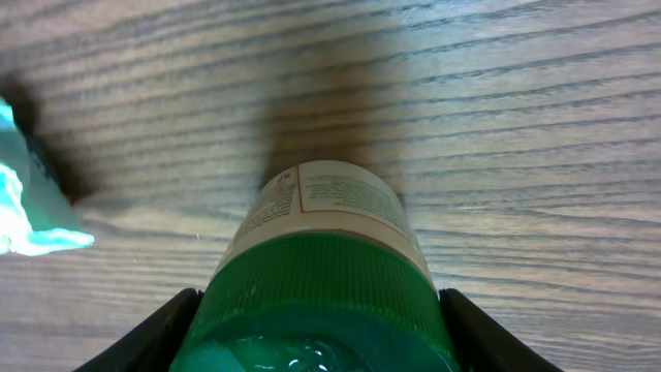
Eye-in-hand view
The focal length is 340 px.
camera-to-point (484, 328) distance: 7.1 cm
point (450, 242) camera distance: 14.9 cm
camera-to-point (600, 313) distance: 15.6 cm
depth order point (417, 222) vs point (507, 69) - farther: point (417, 222)
